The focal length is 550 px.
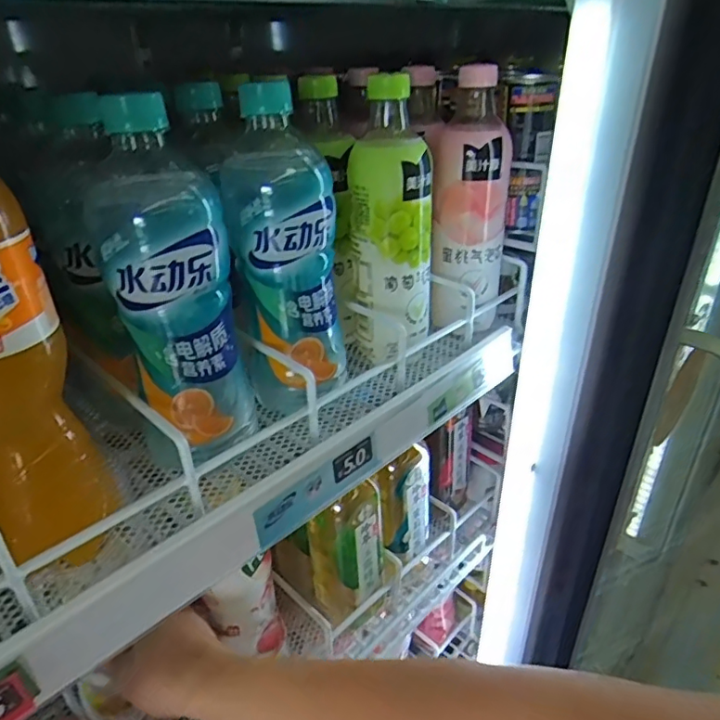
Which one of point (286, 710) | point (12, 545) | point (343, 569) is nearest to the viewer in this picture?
point (12, 545)

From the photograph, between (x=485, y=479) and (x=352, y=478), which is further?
(x=485, y=479)

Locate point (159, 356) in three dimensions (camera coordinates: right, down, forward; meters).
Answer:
(-0.113, -0.002, 0.311)

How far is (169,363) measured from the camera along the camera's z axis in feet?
1.022

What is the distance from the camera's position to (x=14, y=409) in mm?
258

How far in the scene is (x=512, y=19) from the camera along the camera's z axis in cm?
65.9

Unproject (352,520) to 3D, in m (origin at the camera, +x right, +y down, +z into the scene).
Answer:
(-0.007, 0.133, 0.460)

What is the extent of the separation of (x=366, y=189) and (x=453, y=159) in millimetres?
91

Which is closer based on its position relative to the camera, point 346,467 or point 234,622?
point 346,467

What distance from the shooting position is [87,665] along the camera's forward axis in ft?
0.863

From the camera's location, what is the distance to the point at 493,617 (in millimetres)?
628

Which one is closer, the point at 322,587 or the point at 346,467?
the point at 346,467

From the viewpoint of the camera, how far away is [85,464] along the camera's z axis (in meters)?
0.293

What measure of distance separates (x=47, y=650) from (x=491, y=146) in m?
0.426

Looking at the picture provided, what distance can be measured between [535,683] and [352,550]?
21.6 centimetres

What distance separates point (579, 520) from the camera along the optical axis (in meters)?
0.743

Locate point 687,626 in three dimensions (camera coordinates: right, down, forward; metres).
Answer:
(0.750, 0.610, 1.266)

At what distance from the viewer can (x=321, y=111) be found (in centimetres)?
41.9

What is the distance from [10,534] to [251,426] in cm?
14.6

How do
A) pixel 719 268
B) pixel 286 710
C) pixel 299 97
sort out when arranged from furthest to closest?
pixel 719 268 → pixel 299 97 → pixel 286 710

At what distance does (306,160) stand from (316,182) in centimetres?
1.4

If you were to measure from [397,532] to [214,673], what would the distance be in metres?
0.224

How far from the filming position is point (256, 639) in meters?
0.460
